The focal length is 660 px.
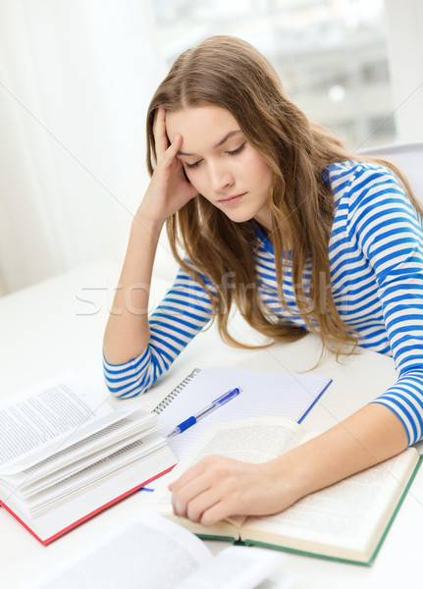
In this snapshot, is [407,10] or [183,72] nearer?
[183,72]

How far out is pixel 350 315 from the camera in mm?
1138

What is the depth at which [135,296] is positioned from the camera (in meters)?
1.18

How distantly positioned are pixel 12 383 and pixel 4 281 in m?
1.57

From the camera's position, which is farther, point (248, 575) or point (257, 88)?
point (257, 88)

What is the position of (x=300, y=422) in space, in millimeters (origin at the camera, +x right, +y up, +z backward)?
(121, -174, -898)

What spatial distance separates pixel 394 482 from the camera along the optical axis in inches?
27.9

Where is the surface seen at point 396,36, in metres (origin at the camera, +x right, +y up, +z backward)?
(0.51, 0.70, -1.80)

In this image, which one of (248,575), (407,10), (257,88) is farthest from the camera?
(407,10)

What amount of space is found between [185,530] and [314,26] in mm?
1919

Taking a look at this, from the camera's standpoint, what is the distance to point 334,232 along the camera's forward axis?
1.08 meters

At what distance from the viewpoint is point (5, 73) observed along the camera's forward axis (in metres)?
2.43

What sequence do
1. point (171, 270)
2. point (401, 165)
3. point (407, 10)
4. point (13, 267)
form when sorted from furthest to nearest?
point (13, 267) > point (171, 270) > point (407, 10) > point (401, 165)

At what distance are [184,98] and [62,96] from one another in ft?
4.68

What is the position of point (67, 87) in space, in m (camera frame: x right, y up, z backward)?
(-0.50, 0.71, -2.27)

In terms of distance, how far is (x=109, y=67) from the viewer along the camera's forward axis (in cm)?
208

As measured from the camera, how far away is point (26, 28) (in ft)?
7.57

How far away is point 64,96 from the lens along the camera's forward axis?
229 cm

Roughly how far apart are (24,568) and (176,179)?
0.71 metres

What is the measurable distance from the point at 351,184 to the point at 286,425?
1.39ft

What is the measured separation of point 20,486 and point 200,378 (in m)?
0.39

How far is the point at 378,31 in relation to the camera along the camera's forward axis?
205cm

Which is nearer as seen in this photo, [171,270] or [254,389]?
[254,389]
